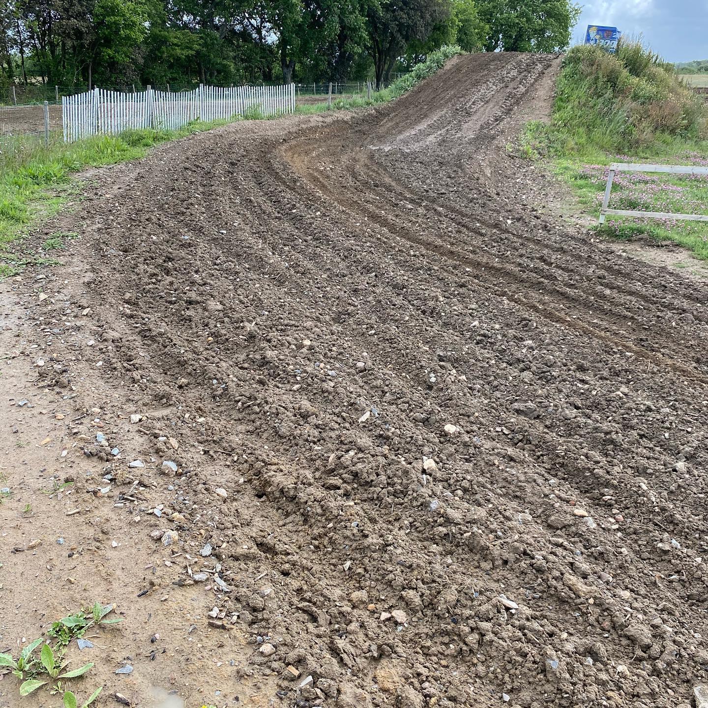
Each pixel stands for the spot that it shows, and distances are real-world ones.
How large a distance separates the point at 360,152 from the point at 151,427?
1230 centimetres

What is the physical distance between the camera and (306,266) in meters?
7.63

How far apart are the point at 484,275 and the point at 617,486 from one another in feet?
13.3

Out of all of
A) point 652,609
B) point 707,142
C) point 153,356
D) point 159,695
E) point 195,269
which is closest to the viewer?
point 159,695

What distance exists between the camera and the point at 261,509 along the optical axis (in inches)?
152

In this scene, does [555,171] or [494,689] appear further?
[555,171]

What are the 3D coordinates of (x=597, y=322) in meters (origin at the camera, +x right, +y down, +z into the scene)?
(2.80, -0.37, 6.42)

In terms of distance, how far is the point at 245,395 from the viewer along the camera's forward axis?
497 cm

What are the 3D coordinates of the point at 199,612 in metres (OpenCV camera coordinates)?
(-0.86, 1.44, 3.10)

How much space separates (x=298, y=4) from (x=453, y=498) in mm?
40649

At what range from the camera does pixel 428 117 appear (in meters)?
20.4

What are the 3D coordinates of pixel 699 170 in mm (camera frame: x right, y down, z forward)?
(5606, -2968, 9023)

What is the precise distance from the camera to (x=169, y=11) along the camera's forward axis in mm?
37312

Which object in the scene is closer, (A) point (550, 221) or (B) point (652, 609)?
(B) point (652, 609)

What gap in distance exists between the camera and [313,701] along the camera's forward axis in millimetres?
2684

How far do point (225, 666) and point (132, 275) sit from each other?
18.2 feet

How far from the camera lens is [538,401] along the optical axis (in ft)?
16.2

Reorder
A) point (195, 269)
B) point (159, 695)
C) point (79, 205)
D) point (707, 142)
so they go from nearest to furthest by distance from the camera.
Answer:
1. point (159, 695)
2. point (195, 269)
3. point (79, 205)
4. point (707, 142)

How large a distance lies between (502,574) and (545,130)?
17.0 meters

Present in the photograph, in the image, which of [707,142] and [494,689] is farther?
[707,142]

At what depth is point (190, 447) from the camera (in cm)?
439

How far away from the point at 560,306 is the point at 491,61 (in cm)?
2480

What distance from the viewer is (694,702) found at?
2.77 meters
